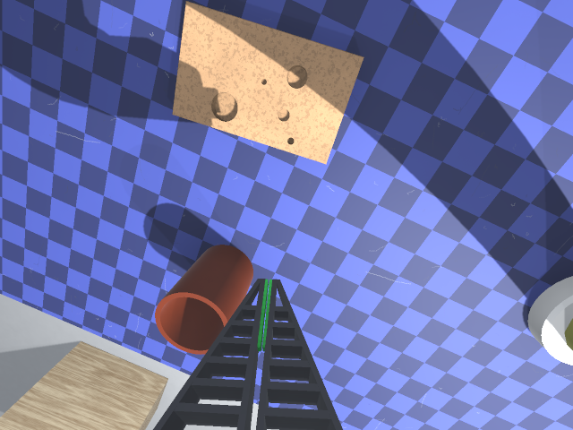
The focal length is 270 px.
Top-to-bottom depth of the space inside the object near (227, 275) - 7.5 centimetres
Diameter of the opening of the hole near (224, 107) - 2.2 centimetres
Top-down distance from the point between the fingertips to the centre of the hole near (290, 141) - 5.2 centimetres
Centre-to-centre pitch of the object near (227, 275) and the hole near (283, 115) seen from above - 16.2 centimetres
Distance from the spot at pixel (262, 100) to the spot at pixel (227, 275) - 14.4 centimetres
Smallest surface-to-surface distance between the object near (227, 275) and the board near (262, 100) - 10.7 centimetres
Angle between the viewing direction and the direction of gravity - 22 deg
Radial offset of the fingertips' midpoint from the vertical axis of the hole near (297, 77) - 9.8 centimetres
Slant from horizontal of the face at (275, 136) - 0 deg
